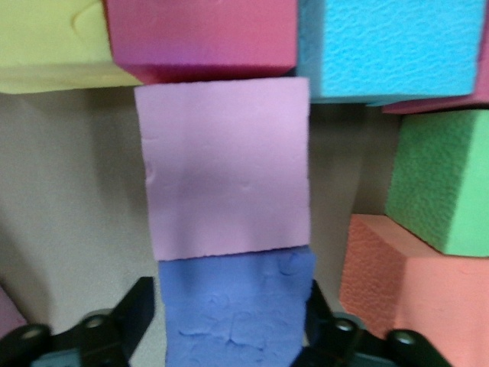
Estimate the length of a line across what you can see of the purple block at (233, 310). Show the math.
True size ≈ 5.6 cm
Edges: (165, 315), (306, 305)
Apparent size = √((306 - 165)² + (315 - 305)²) = 141 px
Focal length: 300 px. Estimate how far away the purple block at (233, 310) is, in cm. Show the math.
Distance = focal length × true size / apparent size = 300 × 5.6 / 141 = 11.9 cm
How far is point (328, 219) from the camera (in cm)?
17.9
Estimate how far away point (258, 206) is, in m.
0.108
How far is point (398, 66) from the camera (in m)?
0.101
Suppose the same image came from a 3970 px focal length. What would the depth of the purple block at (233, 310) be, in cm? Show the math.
Distance = focal length × true size / apparent size = 3970 × 5.6 / 141 = 157.7 cm
